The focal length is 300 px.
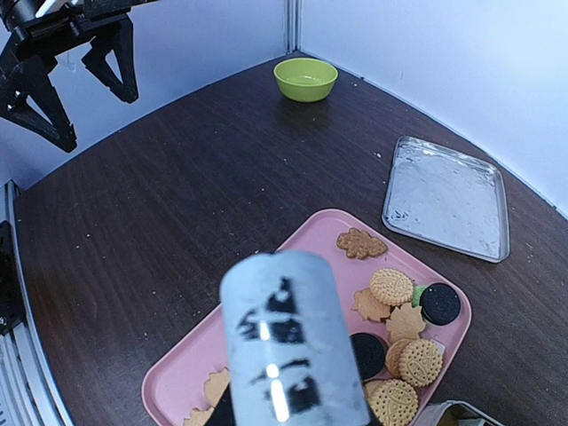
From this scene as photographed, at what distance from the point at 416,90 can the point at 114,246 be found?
58.9cm

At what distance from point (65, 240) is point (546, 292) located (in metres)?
0.666

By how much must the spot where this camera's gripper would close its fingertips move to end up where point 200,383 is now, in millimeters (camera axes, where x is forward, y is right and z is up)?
(153, -86, -110)

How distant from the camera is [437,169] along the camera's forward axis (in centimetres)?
41.9

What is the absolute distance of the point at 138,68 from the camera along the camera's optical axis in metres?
0.474

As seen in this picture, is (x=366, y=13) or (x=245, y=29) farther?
(x=245, y=29)

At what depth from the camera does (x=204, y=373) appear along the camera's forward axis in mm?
252

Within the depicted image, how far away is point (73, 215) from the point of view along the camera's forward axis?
365 millimetres

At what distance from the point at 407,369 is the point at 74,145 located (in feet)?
1.109

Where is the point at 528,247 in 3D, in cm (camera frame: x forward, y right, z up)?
(33.7, 34.6, -5.3)

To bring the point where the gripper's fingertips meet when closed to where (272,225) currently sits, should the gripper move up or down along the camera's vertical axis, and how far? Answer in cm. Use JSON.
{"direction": "up", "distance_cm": 3.6}

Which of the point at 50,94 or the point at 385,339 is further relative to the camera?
the point at 385,339

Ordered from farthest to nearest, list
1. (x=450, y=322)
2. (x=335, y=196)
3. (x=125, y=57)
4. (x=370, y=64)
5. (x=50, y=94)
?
(x=370, y=64) → (x=335, y=196) → (x=450, y=322) → (x=125, y=57) → (x=50, y=94)

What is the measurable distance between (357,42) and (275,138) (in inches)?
12.69

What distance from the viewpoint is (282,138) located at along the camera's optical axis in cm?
45.8

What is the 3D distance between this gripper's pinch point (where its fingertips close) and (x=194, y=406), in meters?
0.209

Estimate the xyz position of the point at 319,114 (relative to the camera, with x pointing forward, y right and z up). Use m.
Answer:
(0.498, 0.054, 0.164)

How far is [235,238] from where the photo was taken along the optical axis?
34.9 centimetres

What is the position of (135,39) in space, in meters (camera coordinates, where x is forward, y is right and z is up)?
(0.435, -0.277, 0.309)

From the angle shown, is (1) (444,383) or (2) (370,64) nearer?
(1) (444,383)

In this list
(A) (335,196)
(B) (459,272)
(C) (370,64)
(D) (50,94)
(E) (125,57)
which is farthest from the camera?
(C) (370,64)

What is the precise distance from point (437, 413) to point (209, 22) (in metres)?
0.702

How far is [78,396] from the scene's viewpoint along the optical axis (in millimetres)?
223

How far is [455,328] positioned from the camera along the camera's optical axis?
0.897ft

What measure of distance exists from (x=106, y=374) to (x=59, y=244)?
0.658 ft

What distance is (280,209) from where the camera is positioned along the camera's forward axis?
37.5cm

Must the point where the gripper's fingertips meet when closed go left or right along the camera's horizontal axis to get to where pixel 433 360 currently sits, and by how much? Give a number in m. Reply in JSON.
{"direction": "right", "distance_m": 0.136}
